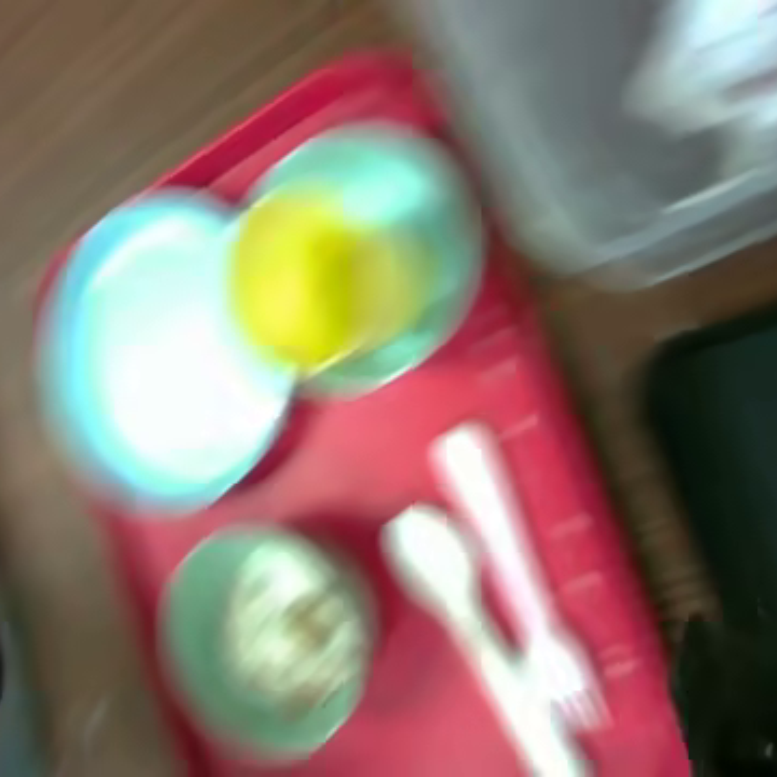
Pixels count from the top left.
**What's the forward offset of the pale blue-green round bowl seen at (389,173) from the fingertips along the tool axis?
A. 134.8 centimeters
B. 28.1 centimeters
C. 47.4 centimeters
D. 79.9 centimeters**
B

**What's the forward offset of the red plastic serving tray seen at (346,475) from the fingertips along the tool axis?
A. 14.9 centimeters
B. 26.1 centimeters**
B

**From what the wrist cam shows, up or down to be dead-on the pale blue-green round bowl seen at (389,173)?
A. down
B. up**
B

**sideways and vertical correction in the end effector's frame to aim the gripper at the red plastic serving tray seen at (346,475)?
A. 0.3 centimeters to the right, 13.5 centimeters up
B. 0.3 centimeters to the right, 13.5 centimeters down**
B

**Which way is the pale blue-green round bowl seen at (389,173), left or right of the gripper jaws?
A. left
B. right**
B

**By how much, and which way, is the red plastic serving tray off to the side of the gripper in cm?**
0.3 centimeters to the right

